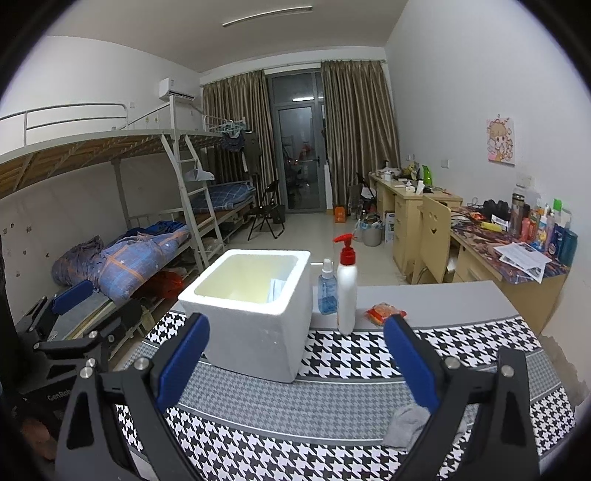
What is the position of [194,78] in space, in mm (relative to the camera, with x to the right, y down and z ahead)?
(-1873, -3215, 2968)

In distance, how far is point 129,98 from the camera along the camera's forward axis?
1779mm

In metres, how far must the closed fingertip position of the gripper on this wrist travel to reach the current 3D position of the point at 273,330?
0.165

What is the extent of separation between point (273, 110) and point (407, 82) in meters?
2.315

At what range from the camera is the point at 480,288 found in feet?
1.561

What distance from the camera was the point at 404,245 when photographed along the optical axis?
1.809 meters

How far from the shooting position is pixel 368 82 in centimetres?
284.6

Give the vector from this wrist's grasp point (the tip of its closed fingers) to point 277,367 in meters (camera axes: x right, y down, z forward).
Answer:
(-0.028, 0.140, 0.186)

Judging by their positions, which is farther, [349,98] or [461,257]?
[349,98]

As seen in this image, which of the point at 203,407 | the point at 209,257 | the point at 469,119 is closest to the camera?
the point at 203,407

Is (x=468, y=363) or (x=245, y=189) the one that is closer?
(x=468, y=363)

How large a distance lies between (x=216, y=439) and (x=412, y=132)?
3.412m

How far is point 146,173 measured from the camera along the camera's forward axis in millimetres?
2368

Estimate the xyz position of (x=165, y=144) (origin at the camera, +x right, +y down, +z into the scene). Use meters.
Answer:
(-1.091, -0.896, 1.511)

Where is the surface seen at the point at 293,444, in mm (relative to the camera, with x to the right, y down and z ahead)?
(-3, 266, 230)

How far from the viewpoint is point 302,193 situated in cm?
403.0

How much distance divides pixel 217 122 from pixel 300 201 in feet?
7.137

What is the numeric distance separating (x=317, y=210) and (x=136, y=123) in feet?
10.933

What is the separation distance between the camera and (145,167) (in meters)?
2.323

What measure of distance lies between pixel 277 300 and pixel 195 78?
183.62 inches

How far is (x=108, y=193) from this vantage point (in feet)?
5.861

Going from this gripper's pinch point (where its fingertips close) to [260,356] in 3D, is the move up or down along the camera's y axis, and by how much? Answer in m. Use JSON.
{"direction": "down", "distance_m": 0.120}

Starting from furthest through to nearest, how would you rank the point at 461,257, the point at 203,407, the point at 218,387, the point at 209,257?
the point at 209,257, the point at 461,257, the point at 218,387, the point at 203,407

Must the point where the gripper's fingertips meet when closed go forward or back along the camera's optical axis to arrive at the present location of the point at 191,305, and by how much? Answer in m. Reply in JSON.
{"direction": "forward", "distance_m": 0.173}

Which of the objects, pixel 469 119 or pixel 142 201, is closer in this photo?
pixel 469 119

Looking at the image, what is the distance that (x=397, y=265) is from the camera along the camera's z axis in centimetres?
208.1

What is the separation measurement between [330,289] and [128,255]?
1320mm
